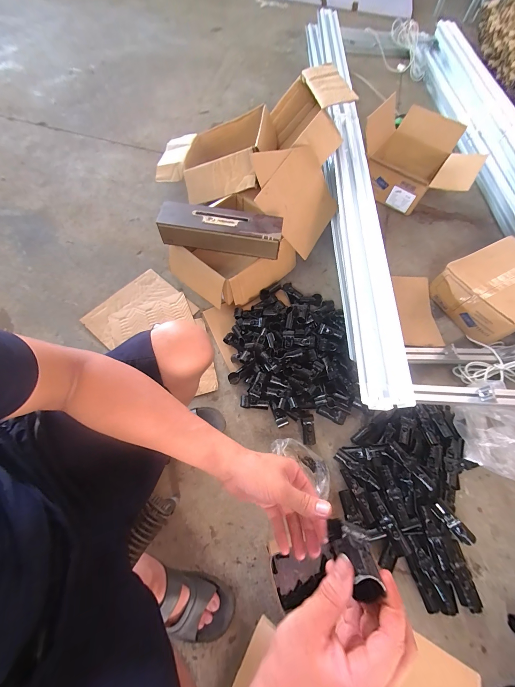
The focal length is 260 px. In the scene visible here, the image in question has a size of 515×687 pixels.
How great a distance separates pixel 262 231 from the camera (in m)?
0.79

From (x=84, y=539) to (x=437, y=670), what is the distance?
650 millimetres

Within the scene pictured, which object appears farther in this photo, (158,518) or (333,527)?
(158,518)

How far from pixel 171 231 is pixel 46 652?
88.1 cm

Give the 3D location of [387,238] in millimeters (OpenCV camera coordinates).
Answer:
(554, -444, 1104)

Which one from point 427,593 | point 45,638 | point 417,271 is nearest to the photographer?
point 45,638

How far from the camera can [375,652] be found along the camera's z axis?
216mm

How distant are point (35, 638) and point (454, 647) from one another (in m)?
0.80

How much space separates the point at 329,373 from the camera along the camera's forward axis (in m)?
0.78

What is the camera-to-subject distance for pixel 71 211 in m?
1.21

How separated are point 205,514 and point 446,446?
2.233 ft

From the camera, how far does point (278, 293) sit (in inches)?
37.27

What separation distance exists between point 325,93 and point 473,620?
1692mm

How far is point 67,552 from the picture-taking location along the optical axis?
1.169 ft

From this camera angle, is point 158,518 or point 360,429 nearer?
point 158,518

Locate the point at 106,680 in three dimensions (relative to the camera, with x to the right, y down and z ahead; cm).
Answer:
(-18.1, 40.5, 31.2)

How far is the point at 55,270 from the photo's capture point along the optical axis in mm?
1062

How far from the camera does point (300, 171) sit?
953 mm

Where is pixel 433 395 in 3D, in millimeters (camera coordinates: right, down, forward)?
(456, 135, 675)

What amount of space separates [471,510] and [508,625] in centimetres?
22.0

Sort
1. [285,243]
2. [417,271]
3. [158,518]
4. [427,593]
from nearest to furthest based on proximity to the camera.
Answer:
1. [158,518]
2. [427,593]
3. [285,243]
4. [417,271]

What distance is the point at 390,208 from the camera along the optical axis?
1217mm

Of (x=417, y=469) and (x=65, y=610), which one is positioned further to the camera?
(x=417, y=469)
